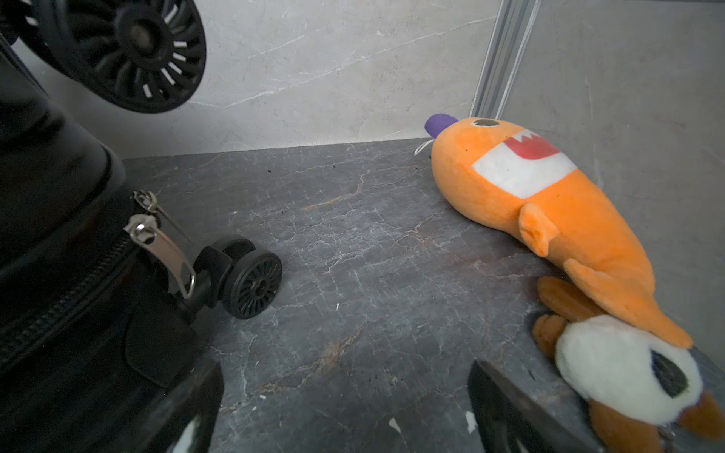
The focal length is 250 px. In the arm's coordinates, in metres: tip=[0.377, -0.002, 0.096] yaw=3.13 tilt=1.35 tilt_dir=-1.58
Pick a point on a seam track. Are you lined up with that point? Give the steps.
Seam track: at (70, 304)
Where the gripper would land if lowered vertically: (352, 439)
Error right in the image: about -0.107 m
Error up in the image: about 0.015 m
Image right, in the arm's axes = (cos(yaw), sin(yaw)) = (cos(3.13), sin(3.13)) = (-1.000, 0.012)
Image up, in the arm's axes = (-sin(yaw), cos(yaw)) = (-0.012, -1.000)
Move = error right * image right + error up * image up = -0.107 * (-1.000, 0.012) + 0.015 * (-0.012, -1.000) = (0.107, -0.016) m
Goal = tip + move = (0.377, -0.002) + (0.107, -0.016) = (0.484, -0.018) m
Distance to move = sqrt(0.107^2 + (-0.016)^2) = 0.108 m
Lined up (within 0.02 m)? 0.108 >= 0.02, so no
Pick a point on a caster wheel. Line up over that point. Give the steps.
Caster wheel: at (253, 288)
Where the gripper would land if lowered vertically: (352, 439)
Error right in the image: about -0.073 m
Error up in the image: about 0.076 m
Image right, in the arm's axes = (cos(yaw), sin(yaw)) = (cos(3.13), sin(3.13)) = (-1.000, 0.012)
Image up, in the arm's axes = (-sin(yaw), cos(yaw)) = (-0.012, -1.000)
Move = error right * image right + error up * image up = -0.073 * (-1.000, 0.012) + 0.076 * (-0.012, -1.000) = (0.072, -0.077) m
Goal = tip + move = (0.377, -0.002) + (0.072, -0.077) = (0.449, -0.079) m
Distance to move = sqrt(0.072^2 + (-0.077)^2) = 0.105 m
Lined up before the move (within 0.02 m)? 0.105 >= 0.02, so no
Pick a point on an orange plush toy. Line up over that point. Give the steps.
Orange plush toy: at (549, 204)
Where the gripper would land if lowered vertically: (352, 439)
Error right in the image: about 0.164 m
Error up in the image: about 0.134 m
Image right, in the arm's axes = (cos(yaw), sin(yaw)) = (cos(3.13), sin(3.13)) = (-1.000, 0.012)
Image up, in the arm's axes = (-sin(yaw), cos(yaw)) = (-0.012, -1.000)
Move = error right * image right + error up * image up = 0.164 * (-1.000, 0.012) + 0.134 * (-0.012, -1.000) = (-0.166, -0.132) m
Goal = tip + move = (0.377, -0.002) + (-0.166, -0.132) = (0.211, -0.134) m
Distance to move = sqrt((-0.166)^2 + (-0.132)^2) = 0.212 m
Lined up before the move (within 0.02 m)? 0.212 >= 0.02, so no
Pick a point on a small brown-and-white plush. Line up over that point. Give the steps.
Small brown-and-white plush: at (628, 373)
Where the gripper would land if lowered vertically: (352, 439)
Error right in the image: about 0.160 m
Error up in the image: about 0.023 m
Image right, in the arm's axes = (cos(yaw), sin(yaw)) = (cos(3.13), sin(3.13)) = (-1.000, 0.012)
Image up, in the arm's axes = (-sin(yaw), cos(yaw)) = (-0.012, -1.000)
Move = error right * image right + error up * image up = 0.160 * (-1.000, 0.012) + 0.023 * (-0.012, -1.000) = (-0.160, -0.021) m
Goal = tip + move = (0.377, -0.002) + (-0.160, -0.021) = (0.217, -0.023) m
Distance to move = sqrt((-0.160)^2 + (-0.021)^2) = 0.161 m
Lined up before the move (within 0.02 m)? 0.161 >= 0.02, so no
